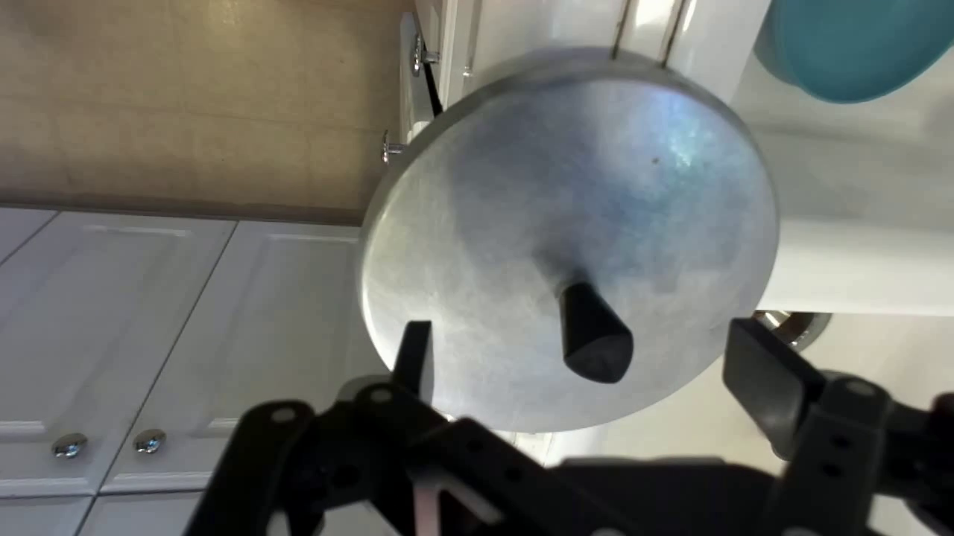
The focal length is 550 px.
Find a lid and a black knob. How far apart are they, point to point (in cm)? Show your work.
Lid: pixel (507, 215), depth ≈ 17.1 cm
Black knob: pixel (596, 334), depth ≈ 16.4 cm
Gap in the image plane ≈ 4.5 cm
Depth gap = 17.1 − 16.4 = 0.7 cm
Distance = √(gap in the image plane² + depth gap²) = √(4.5² + 0.7²) = 4.6 cm
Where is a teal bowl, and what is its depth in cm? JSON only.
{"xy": [864, 52], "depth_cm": 36.3}
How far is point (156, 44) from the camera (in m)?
1.011
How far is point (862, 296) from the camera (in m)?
0.289
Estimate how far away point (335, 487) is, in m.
0.113
